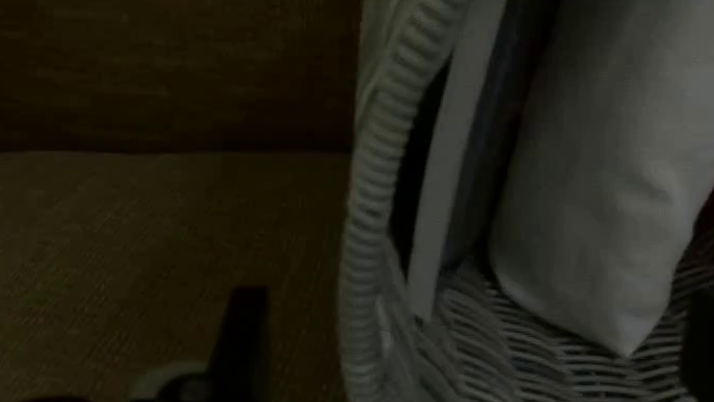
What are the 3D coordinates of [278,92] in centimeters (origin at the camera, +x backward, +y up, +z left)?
(-50.4, 7.0, 5.1)

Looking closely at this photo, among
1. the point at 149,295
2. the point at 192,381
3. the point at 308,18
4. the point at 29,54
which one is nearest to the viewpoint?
the point at 192,381

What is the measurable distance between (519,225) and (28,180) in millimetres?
316

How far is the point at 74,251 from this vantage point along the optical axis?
39.8cm

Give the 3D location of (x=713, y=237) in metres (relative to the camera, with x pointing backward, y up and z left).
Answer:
(-0.388, -0.019, -0.176)

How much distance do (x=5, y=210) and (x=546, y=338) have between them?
1.014 ft

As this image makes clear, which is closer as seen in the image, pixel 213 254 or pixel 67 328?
pixel 67 328

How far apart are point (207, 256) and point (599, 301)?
0.190 metres

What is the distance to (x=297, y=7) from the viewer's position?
0.477 metres

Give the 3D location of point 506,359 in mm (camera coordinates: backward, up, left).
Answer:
(-318, -66, -62)

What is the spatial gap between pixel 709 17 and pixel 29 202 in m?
0.370

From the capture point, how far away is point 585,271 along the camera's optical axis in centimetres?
30.3

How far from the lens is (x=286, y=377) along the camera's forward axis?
32.0cm

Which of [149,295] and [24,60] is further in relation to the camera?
[24,60]

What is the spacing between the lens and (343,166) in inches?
18.26

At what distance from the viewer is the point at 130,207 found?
1.419 feet

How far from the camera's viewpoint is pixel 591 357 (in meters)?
0.325

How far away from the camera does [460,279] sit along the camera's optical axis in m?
0.357

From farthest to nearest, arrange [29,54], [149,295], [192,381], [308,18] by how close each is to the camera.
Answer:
[29,54]
[308,18]
[149,295]
[192,381]

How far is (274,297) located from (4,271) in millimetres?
145

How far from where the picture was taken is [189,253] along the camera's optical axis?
1.281ft

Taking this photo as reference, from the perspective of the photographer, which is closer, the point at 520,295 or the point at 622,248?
the point at 622,248
